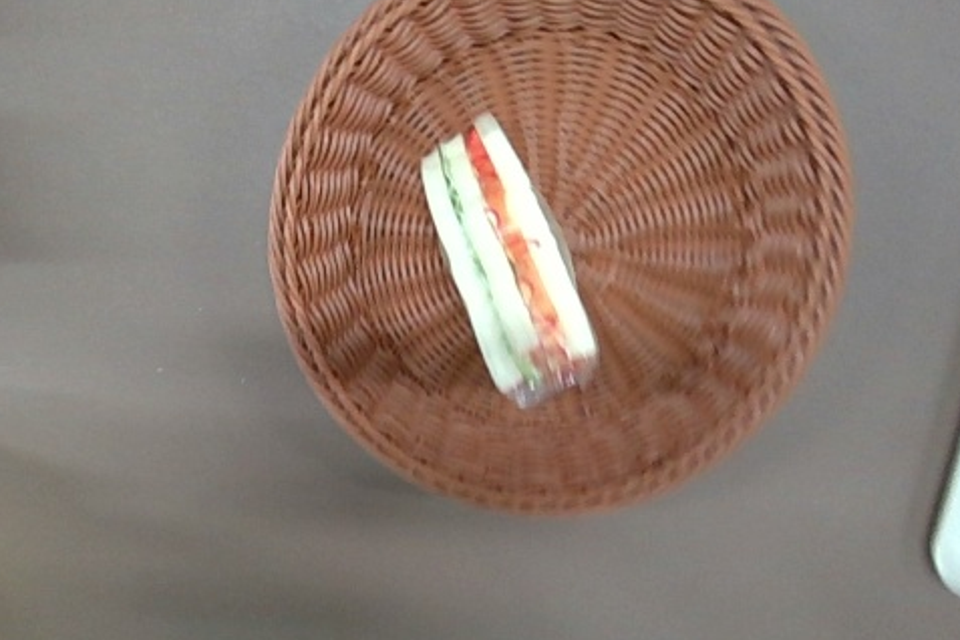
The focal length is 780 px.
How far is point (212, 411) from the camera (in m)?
0.498
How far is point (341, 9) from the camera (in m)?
0.422
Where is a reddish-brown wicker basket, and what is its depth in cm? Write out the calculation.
Pixel: (663, 105)
Edge pixels: (270, 224), (848, 224)
Size in the image = 848 - 270 = 578 px
Real size: about 28.9 cm
Depth = focal length * real size / size in the image = 780 * 28.9 / 578 = 39.0 cm
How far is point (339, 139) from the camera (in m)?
0.408
